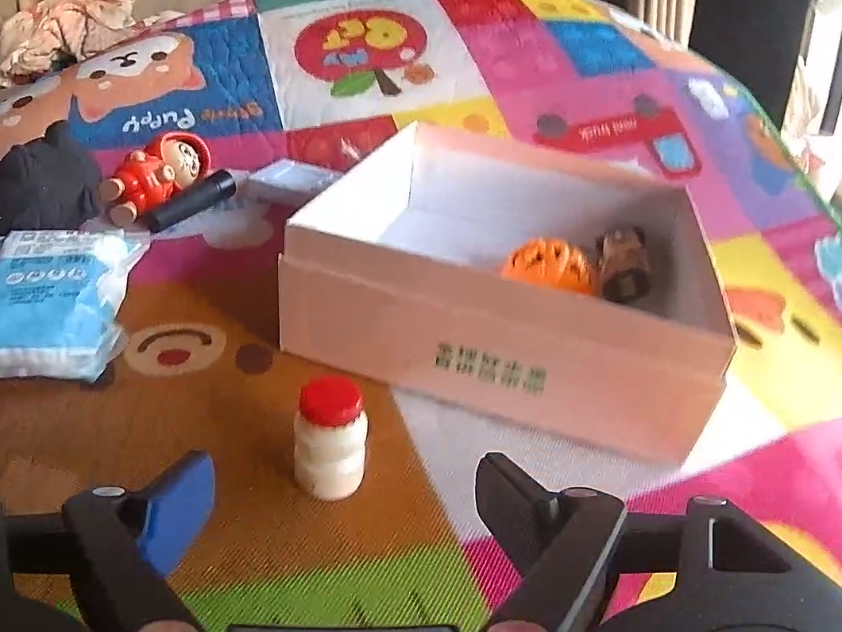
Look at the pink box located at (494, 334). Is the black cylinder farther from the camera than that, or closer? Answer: farther
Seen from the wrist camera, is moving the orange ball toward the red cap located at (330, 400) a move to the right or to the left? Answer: left
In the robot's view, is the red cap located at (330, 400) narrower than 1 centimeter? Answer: no
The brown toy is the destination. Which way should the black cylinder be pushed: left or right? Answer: right
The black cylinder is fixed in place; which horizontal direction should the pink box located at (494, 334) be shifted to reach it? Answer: left
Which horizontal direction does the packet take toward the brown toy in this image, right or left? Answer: right
